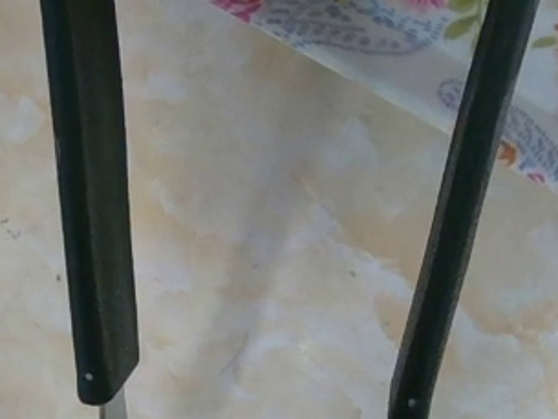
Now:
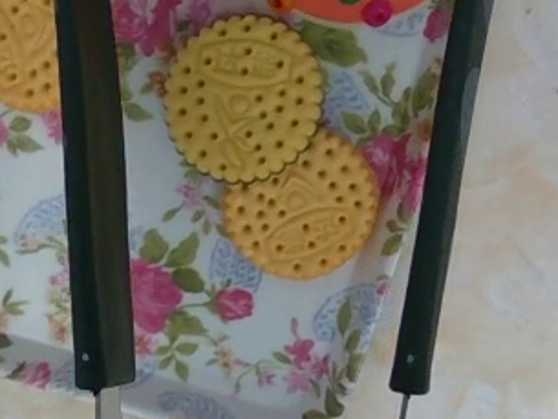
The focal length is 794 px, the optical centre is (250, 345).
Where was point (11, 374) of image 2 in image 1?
out of view
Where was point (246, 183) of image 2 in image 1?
out of view
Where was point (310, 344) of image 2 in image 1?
out of view
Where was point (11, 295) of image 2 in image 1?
out of view
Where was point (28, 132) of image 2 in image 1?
out of view
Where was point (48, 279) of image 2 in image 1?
out of view
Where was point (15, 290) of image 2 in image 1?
out of view
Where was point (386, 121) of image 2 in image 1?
out of view
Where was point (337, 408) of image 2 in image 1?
out of view
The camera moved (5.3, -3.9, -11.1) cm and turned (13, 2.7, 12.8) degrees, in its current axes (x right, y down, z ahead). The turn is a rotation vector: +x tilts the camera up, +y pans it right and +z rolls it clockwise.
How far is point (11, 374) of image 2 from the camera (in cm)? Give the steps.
In image 1: out of view, so can't triangulate
Depth by eye ~ 27.0 cm
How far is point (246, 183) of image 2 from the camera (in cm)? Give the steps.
In image 1: out of view, so can't triangulate
Depth by eye ~ 24.3 cm
